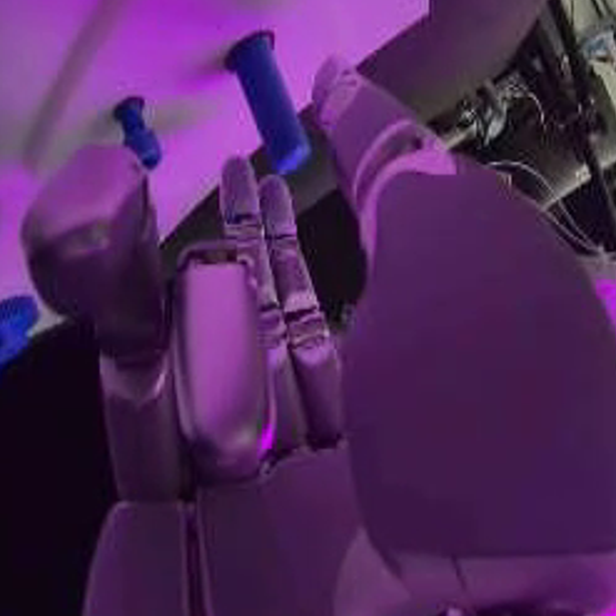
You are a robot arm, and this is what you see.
which is nearer, the blue flanged peg at (270, 101) or the spot at (425, 91)

the blue flanged peg at (270, 101)

Tell me how far into the scene the spot at (517, 41) sits, measured from the camera. Measure in mm. A rough figure will do.

346 mm

Between the spot at (300, 93) and the spot at (213, 13), what's closest to the camera?

the spot at (213, 13)

What is the distance between the blue flanged peg at (270, 101) and the spot at (300, 93), measured point to point in mm? A rough figure will do.

84 mm

the depth at the spot at (485, 43) in mm? A rough figure will do.

294 mm

Estimate depth: the spot at (91, 108). Measure in mm. A rough figure will do.

95 mm

